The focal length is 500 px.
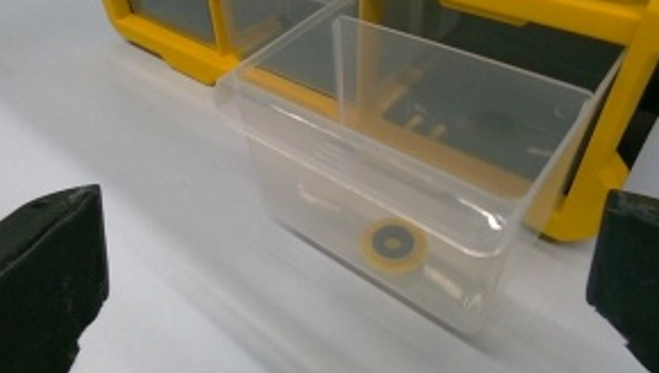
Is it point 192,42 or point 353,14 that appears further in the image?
point 192,42

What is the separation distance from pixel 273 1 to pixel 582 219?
7.98 inches

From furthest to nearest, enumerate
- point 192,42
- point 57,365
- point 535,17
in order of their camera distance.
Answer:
1. point 192,42
2. point 535,17
3. point 57,365

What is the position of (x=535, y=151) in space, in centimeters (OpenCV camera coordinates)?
(8.3, -1.5, 20.5)

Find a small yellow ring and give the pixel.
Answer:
[385, 242]

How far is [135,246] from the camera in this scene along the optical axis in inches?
10.22

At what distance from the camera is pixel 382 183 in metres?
0.153

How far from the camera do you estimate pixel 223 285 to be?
0.792 ft

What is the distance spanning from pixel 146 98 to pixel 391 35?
21.8cm

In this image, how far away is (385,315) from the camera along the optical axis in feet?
0.749

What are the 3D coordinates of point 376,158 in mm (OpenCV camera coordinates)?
(14, -9, 153)

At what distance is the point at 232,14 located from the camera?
1.051 feet

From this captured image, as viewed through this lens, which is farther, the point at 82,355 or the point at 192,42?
the point at 192,42

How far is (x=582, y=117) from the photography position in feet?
0.534

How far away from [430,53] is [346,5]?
51mm

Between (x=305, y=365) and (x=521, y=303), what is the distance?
0.101 meters

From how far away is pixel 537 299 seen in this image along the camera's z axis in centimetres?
23.2

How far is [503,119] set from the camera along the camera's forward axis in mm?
206
